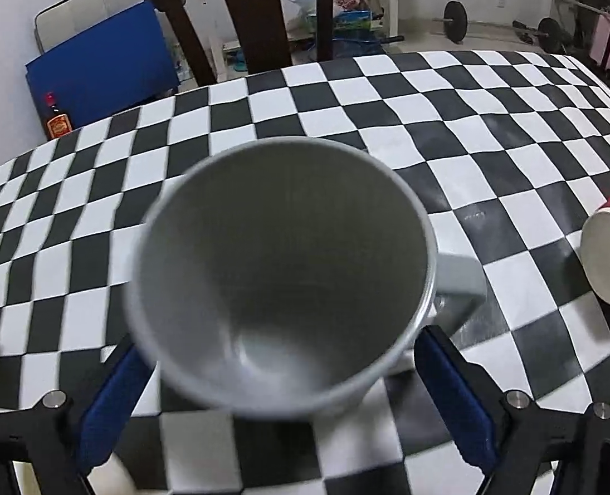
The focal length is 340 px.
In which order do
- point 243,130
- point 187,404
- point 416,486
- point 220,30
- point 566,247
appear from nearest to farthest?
point 416,486 → point 187,404 → point 566,247 → point 243,130 → point 220,30

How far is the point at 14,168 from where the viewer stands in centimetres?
40.8

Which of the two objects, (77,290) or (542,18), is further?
(542,18)

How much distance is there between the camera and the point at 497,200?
0.31 meters

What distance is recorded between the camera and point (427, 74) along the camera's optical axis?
42.5cm

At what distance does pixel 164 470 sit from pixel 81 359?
5.00 inches

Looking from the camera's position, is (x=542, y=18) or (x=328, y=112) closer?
(x=328, y=112)

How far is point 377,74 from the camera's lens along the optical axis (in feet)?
1.40

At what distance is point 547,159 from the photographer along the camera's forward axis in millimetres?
332

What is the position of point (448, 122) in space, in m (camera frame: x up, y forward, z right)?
(0.146, 0.369, 0.175)

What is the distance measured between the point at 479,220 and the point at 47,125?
121.0 centimetres

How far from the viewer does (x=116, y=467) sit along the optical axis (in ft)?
0.67

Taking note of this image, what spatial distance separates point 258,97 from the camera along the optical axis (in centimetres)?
41.6

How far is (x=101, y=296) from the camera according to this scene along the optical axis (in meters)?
0.28

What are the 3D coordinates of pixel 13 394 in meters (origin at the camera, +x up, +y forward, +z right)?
(-0.155, 0.228, -0.286)

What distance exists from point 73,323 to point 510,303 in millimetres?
396

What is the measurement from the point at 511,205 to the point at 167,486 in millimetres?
394

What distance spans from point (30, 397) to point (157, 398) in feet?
0.49

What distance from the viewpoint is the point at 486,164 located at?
332 millimetres

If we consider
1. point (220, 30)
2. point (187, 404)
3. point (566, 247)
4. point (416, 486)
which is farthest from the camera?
point (220, 30)

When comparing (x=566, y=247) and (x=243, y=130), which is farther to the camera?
(x=243, y=130)

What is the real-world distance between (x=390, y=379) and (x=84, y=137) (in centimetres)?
50.1

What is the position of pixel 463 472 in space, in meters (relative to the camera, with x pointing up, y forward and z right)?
(-0.164, 0.192, 0.118)
